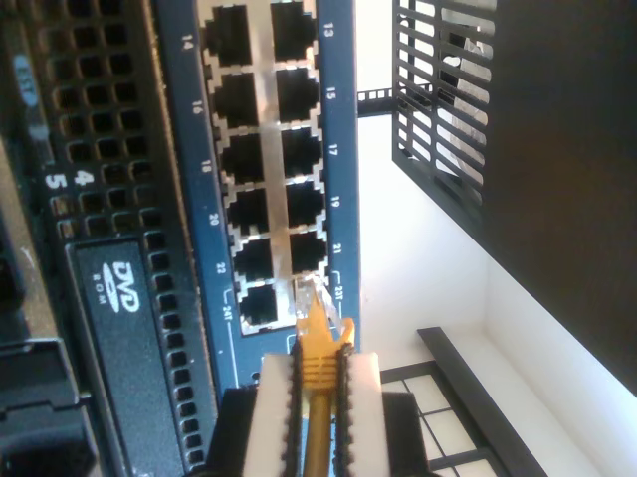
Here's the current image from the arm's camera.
**Check whether point (567, 453) lies at a greater depth than point (185, 350).**
Yes.

**what is distance of point (196, 448) to the camera
Answer in centimetres.**
17.0 cm.

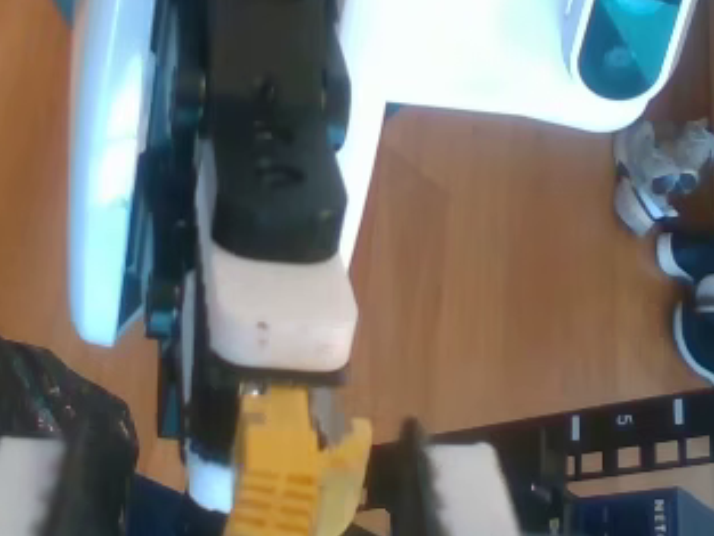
**Check whether point (560, 258) lies at a greater depth than point (12, 393).**
Yes.

**what is distance of point (459, 382) to the camera
Answer in centimetres.**
270.9 cm.

